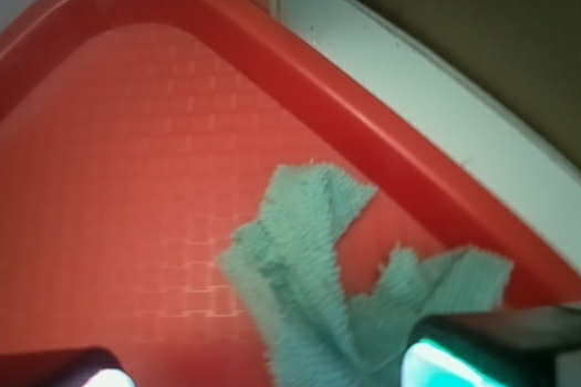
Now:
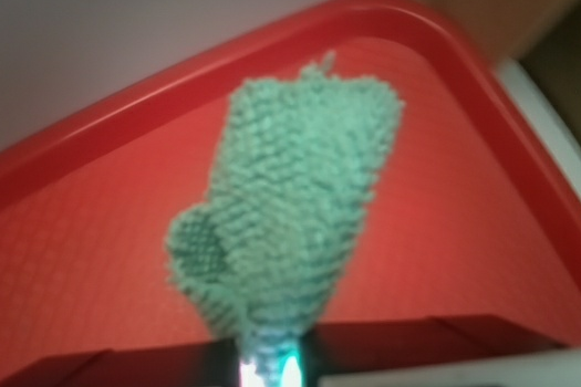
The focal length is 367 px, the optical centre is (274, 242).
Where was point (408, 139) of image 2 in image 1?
[194, 146]
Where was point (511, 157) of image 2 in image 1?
[339, 124]
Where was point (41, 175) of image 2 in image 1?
out of view
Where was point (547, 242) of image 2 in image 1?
[431, 231]
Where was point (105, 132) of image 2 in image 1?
out of view
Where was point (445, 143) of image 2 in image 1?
[247, 133]
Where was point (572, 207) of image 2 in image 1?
[444, 173]
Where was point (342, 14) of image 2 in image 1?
[62, 11]
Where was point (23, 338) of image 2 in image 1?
out of view
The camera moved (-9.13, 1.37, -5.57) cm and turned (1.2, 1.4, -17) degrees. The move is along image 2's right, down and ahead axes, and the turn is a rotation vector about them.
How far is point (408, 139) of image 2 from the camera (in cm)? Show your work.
Same point in image 1: (194, 146)
Lens distortion: small
With the camera's turn undone = (194, 146) rotated by (-1.2, -1.4, 17) degrees = (216, 133)
Parallax in x = 216 - 408 = -192 px
Pixels from centre = 216 - 274 = -58 px
Depth = (focal length × move right - pixels from centre × move ahead) / parallax = (367 × (-9.13) - (-58) × (-5.57)) / (-192) = (-3350.71 - 323.06) / (-192) = -3673.77 / (-192) = 19.1 cm
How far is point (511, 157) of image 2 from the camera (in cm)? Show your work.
Same point in image 1: (339, 124)
Lens distortion: too large to triangulate
Estimated depth ≈ 17.9 cm
